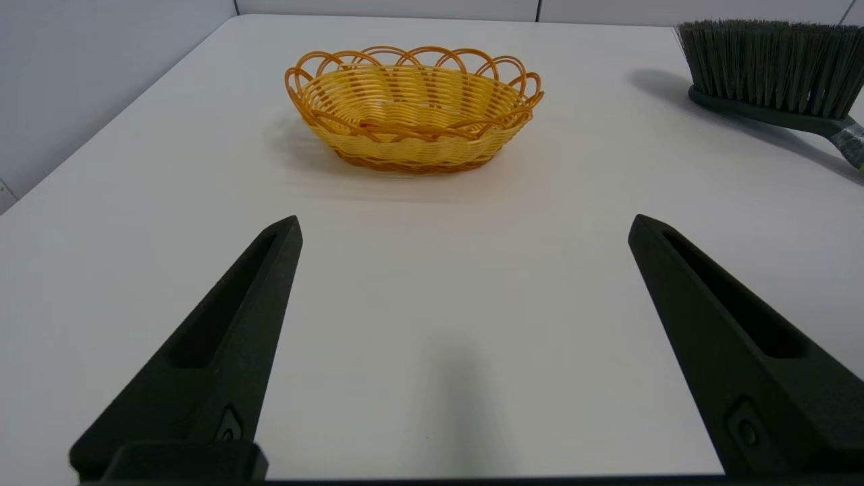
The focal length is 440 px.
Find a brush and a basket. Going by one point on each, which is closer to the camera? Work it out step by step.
Brush: at (775, 69), depth ≈ 34.6 cm
Basket: at (445, 129), depth ≈ 27.9 cm
Depths: 27.9 < 34.6
Closer to the camera: basket
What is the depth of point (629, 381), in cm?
20.0
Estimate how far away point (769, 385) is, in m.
0.07
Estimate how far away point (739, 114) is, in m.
0.38
